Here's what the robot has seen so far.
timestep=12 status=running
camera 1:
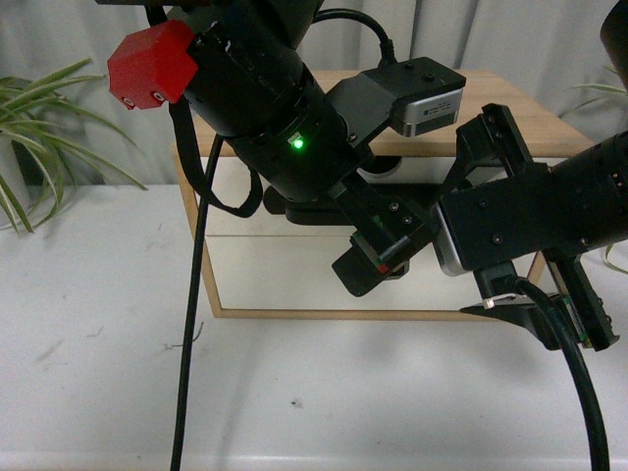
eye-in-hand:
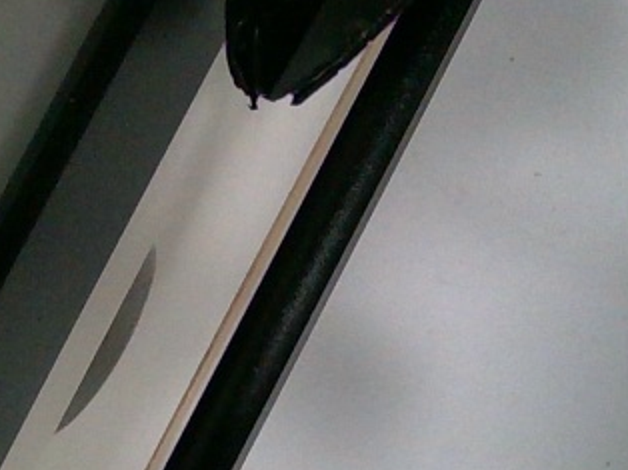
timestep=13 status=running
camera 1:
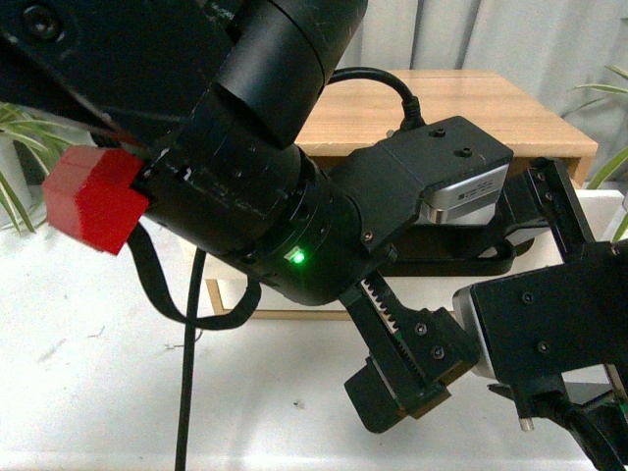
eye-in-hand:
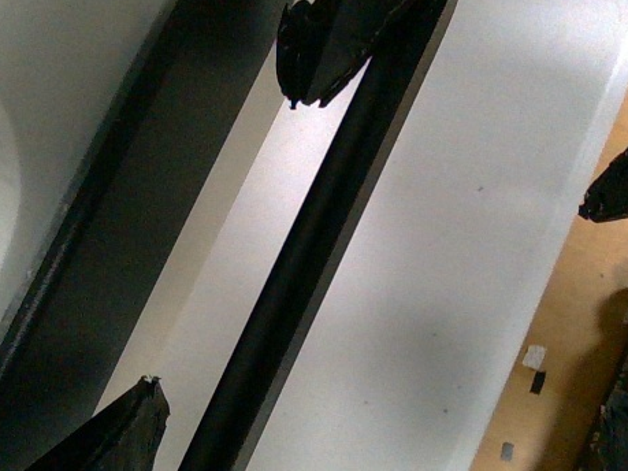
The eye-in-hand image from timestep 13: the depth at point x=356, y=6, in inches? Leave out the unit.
3.5
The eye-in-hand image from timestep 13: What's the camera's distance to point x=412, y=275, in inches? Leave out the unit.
9.4
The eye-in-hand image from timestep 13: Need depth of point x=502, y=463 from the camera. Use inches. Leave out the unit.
33.2
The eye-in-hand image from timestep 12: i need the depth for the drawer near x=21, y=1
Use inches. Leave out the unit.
2.9
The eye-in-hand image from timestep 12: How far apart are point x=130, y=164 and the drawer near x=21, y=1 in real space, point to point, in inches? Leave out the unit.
1.3
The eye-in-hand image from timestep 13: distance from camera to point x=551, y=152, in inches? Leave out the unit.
9.5
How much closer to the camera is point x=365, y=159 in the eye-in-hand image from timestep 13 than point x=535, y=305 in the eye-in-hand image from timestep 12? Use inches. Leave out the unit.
6.4
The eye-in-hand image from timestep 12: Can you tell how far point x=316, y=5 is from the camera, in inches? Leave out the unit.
3.5
